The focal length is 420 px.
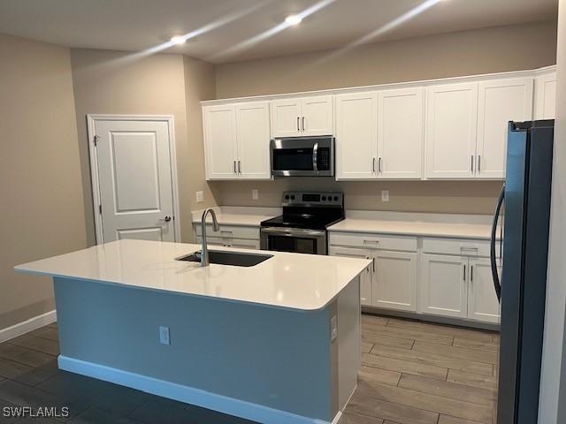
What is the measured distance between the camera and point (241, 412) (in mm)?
2518

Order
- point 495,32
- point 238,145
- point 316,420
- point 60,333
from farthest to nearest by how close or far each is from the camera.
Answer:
point 238,145 > point 495,32 > point 60,333 > point 316,420

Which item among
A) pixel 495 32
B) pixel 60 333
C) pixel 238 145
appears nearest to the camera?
pixel 60 333

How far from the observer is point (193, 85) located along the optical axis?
4.79 metres

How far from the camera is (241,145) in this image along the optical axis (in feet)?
15.5

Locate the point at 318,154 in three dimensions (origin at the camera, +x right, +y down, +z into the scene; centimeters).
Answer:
(36, -59, 428)

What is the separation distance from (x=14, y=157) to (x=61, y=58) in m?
1.09

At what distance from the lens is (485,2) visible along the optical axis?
322cm

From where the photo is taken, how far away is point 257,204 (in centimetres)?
514

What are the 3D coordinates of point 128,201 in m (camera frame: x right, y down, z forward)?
(-1.67, -0.11, 4.56)

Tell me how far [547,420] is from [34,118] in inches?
170

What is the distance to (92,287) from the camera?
2939mm

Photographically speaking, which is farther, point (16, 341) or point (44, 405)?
point (16, 341)

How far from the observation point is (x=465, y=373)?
9.84 feet

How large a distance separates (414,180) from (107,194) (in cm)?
315

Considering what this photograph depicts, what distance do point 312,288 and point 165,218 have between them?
294 cm

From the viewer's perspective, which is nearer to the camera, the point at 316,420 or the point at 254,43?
the point at 316,420

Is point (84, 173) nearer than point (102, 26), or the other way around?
point (102, 26)

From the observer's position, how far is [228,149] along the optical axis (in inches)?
190

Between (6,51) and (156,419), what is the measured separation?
328 centimetres

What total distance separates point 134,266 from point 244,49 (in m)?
2.79

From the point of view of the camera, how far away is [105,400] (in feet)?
9.02

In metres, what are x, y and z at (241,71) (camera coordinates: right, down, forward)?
(-0.49, -1.67, 5.03)
